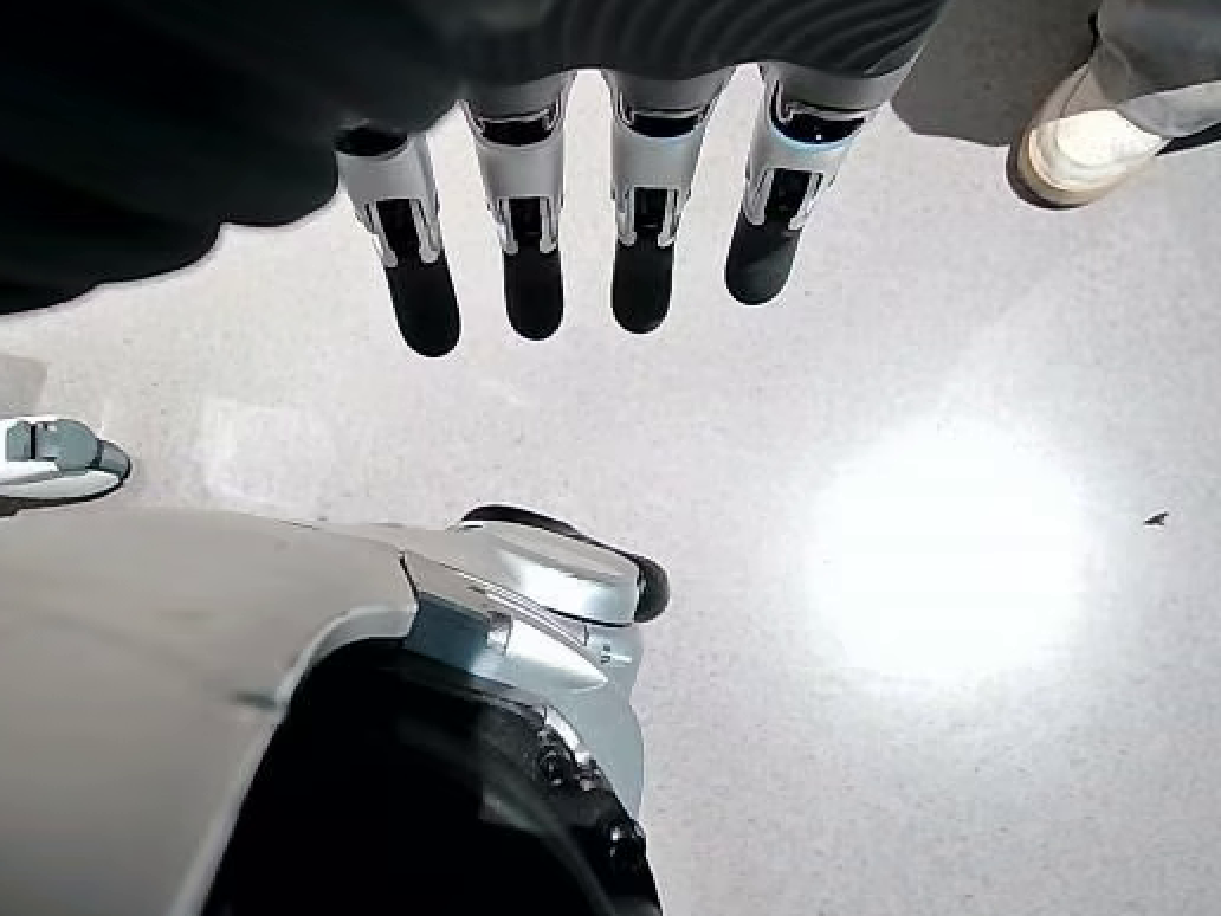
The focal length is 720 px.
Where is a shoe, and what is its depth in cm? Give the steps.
Position in the image: (1080, 147)
Edge pixels: (1039, 110), (1120, 183)
Size in pixels = √((1120 − 1039)² + (183 − 110)²) = 109 px
True size ≈ 9.0 cm
Distance = focal length × true size / size in pixels = 720 × 9.0 / 109 = 59.4 cm
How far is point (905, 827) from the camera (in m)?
0.562
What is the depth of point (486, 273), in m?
0.730
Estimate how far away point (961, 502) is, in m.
0.589
